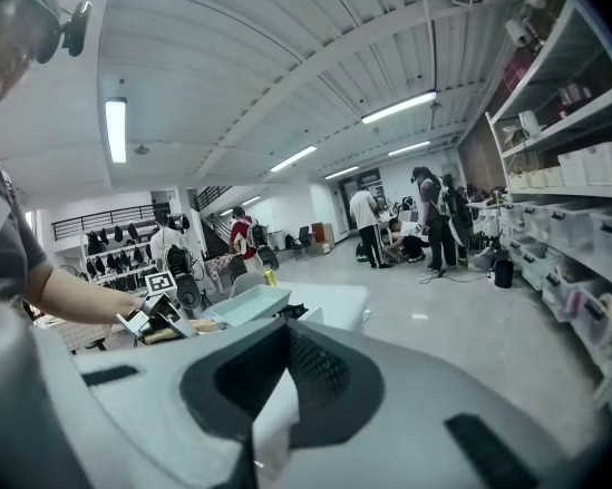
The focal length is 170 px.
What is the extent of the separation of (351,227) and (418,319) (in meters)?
4.436

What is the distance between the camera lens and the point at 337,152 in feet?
14.156

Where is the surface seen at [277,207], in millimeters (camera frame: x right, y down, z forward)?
(-905, -1156, 5166)

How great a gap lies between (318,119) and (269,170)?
2.345 meters

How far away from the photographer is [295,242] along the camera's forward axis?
526.2cm

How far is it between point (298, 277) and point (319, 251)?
1789 mm

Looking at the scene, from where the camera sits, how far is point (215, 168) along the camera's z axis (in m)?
3.438

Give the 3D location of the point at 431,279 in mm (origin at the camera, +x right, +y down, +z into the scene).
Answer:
(1760, 488, 2067)

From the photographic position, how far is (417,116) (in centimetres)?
278.6

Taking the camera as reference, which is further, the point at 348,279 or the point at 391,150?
the point at 391,150

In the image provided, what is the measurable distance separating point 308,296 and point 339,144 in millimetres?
4173

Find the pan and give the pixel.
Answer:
(243, 309)

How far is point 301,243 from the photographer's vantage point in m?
5.187

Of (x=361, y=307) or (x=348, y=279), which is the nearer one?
(x=361, y=307)

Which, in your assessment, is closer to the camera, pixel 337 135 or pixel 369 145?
pixel 337 135

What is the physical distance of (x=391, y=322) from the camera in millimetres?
1554

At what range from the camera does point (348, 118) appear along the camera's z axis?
8.967 feet

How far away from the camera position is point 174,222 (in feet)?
8.510
